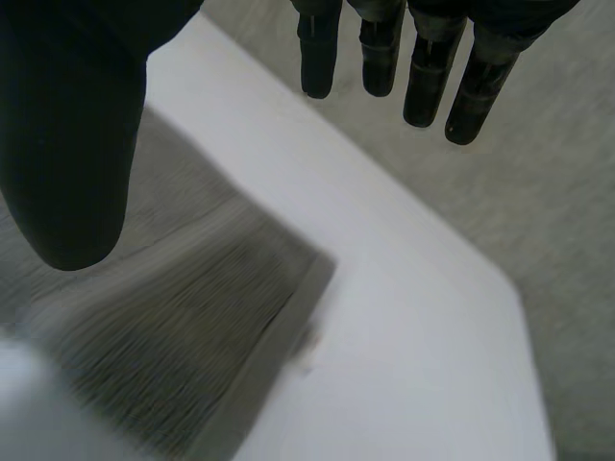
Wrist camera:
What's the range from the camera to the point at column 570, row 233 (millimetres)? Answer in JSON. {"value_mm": 588}
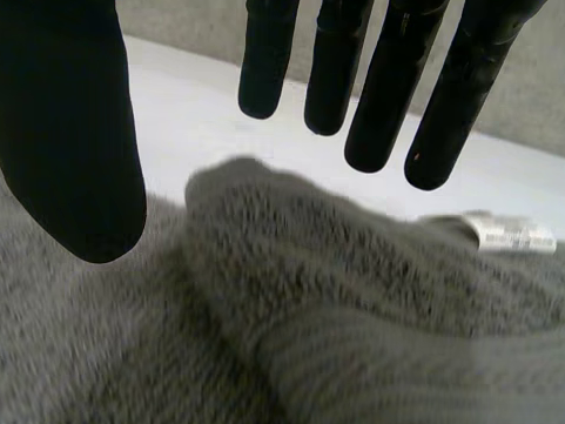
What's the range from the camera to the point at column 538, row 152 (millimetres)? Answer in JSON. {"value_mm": 502}
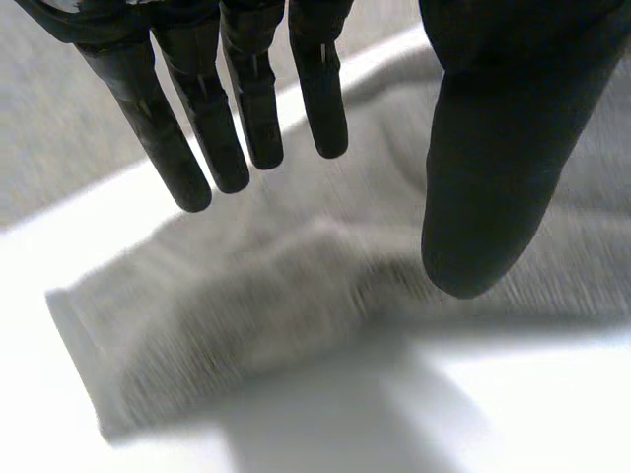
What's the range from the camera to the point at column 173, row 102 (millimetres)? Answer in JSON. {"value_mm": 675}
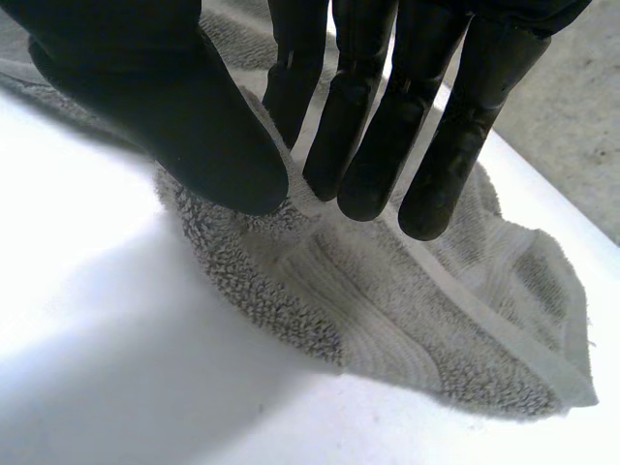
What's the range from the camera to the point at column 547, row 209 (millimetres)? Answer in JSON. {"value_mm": 527}
